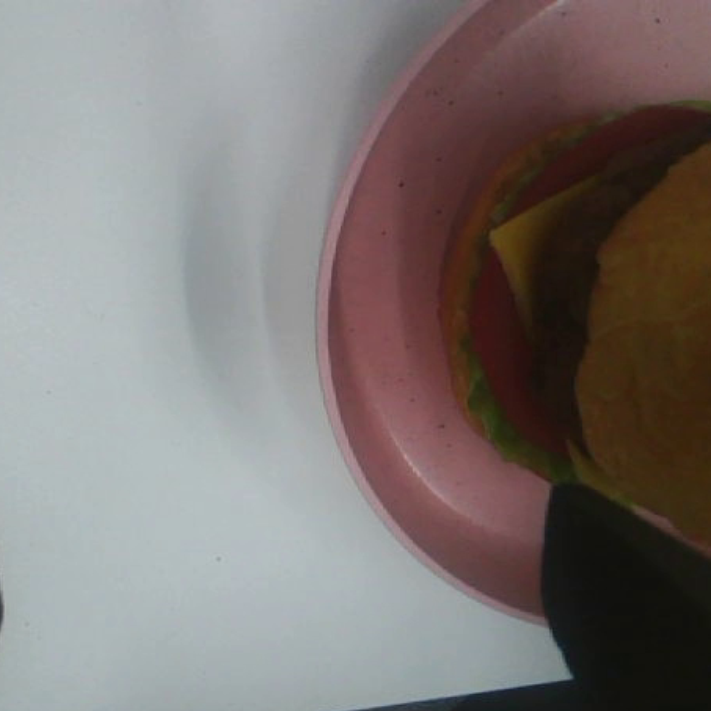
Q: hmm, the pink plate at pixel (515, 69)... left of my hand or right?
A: right
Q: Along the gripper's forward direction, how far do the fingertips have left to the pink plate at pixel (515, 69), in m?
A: approx. 0.135 m
